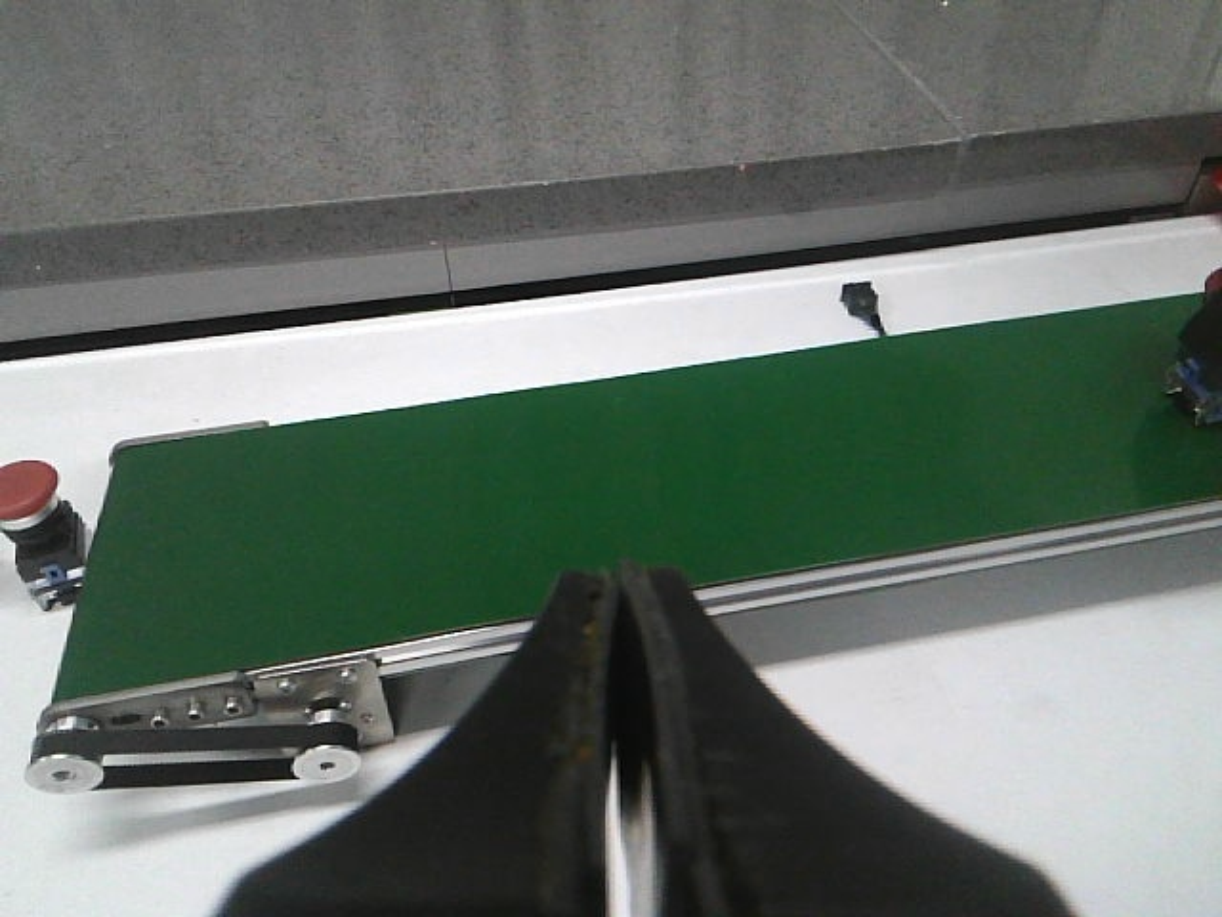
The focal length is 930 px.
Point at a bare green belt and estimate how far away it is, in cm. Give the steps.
Pixel: (252, 549)
Edge pixels: (91, 575), (1160, 391)
Size in pixels = sqrt((1160 - 91)**2 + (575 - 391)**2) = 1085 px
True size ~ 53.2 cm
Distance from the camera = focal length * true size / size in pixels = 930 * 53.2 / 1085 = 45.6 cm
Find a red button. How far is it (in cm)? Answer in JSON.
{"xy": [27, 482], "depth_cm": 46.2}
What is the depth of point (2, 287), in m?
0.618
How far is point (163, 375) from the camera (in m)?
0.632
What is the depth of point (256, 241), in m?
0.622
